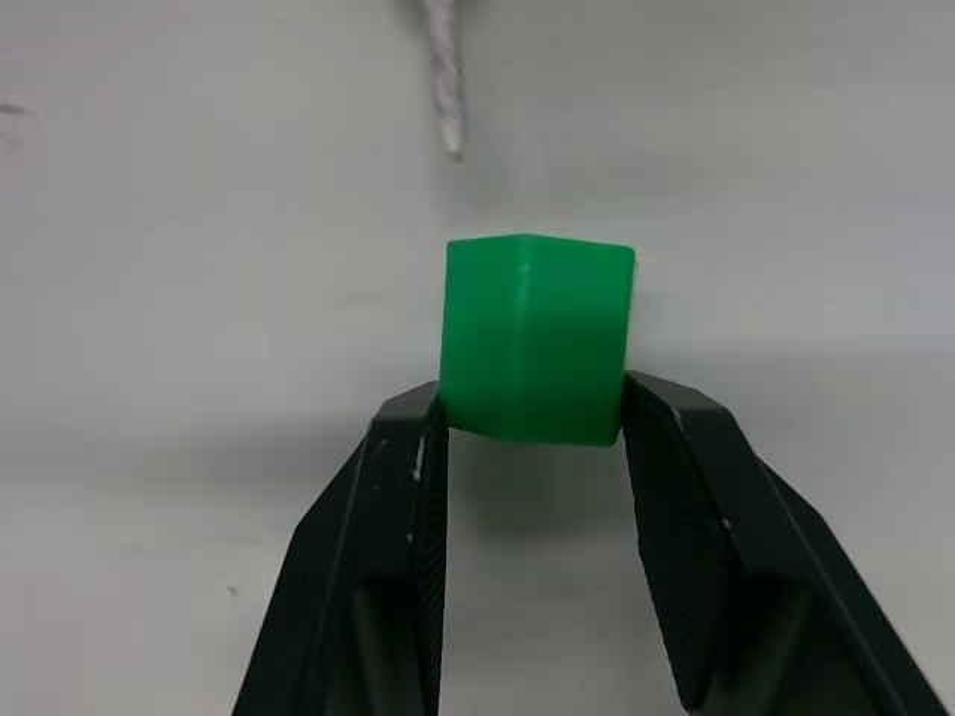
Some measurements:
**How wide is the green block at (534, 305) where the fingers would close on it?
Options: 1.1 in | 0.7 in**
1.1 in

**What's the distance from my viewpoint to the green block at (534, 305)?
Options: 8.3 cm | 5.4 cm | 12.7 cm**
8.3 cm

